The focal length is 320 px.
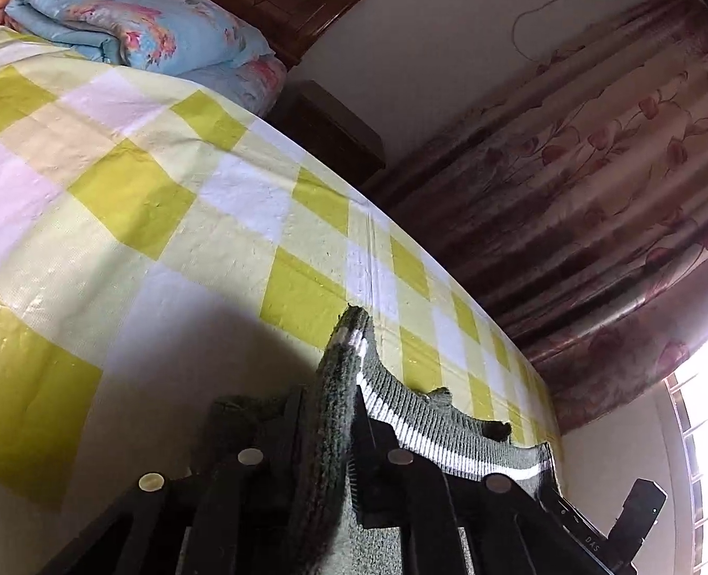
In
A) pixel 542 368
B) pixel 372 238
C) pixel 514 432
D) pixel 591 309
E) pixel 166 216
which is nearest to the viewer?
pixel 166 216

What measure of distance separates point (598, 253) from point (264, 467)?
0.794 meters

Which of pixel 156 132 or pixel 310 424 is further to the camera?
pixel 156 132

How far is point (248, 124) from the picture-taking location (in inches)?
9.28

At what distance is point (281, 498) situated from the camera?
0.066 metres

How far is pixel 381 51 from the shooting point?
117.5 cm

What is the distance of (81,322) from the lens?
0.278 ft

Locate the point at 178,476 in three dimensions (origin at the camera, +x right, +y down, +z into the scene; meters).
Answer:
(-0.060, 0.066, 0.086)

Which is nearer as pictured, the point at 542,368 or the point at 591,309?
the point at 591,309

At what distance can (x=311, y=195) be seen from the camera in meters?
0.247

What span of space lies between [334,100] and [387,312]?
54.74 inches

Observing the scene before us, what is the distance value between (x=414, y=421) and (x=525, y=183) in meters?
0.963

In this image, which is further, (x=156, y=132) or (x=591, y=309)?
(x=591, y=309)

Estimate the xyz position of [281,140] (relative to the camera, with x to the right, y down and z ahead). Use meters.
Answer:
(-0.062, -0.131, 0.261)

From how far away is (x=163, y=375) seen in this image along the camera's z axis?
10.2cm

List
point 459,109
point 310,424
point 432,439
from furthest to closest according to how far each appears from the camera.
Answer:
point 459,109 → point 432,439 → point 310,424

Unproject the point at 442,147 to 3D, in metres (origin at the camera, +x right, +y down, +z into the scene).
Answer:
(0.403, -0.626, 1.320)

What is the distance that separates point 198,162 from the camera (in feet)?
0.559

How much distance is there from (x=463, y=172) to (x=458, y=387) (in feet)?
3.508

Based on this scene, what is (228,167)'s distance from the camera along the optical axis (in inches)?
7.48

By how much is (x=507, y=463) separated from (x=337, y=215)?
26.3cm

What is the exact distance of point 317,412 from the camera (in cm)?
9.3

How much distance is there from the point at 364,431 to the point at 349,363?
27 mm
